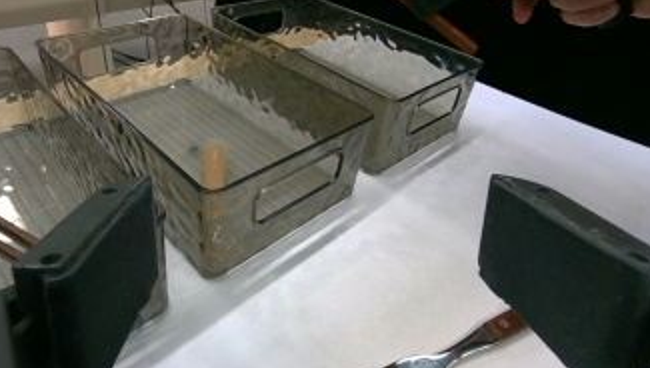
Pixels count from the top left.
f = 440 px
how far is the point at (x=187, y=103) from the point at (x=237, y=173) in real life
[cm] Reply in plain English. That's roughly 13.1 centimeters.
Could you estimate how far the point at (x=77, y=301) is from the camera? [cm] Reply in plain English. 6.3 centimeters.
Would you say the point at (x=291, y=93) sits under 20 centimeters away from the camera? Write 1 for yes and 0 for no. 0
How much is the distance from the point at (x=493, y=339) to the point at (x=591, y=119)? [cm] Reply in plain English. It comes to 89.1 centimeters.
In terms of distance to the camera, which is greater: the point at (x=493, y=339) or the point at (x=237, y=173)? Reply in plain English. It's the point at (x=237, y=173).
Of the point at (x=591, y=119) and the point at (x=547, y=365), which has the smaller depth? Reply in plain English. That would be the point at (x=547, y=365).
